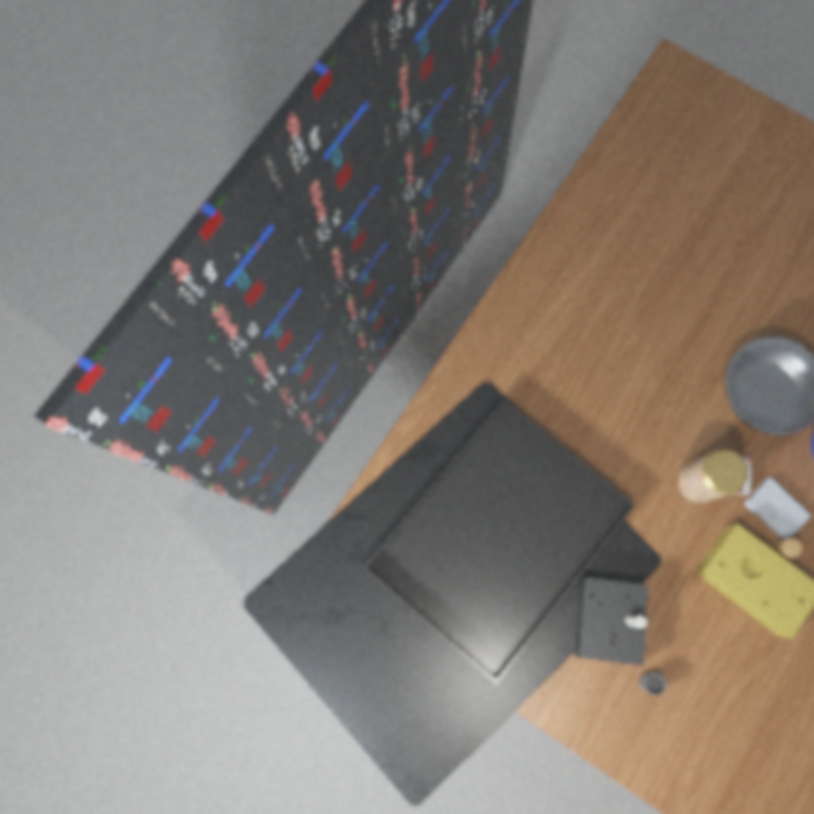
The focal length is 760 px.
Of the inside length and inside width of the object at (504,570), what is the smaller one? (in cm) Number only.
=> 25.1
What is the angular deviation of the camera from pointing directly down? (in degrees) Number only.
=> 13
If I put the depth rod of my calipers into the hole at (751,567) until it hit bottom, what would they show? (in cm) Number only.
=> 1.0
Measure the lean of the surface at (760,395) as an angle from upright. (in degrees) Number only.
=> 90
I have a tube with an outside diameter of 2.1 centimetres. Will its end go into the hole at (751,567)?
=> Yes.
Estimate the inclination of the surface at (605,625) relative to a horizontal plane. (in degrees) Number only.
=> 2
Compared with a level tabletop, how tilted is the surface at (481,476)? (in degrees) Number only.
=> 0
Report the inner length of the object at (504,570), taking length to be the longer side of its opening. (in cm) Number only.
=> 33.2
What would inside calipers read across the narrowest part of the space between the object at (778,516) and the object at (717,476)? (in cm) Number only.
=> 4.5
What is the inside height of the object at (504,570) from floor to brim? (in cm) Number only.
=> 3.2
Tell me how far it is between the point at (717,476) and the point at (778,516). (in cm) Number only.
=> 17.6
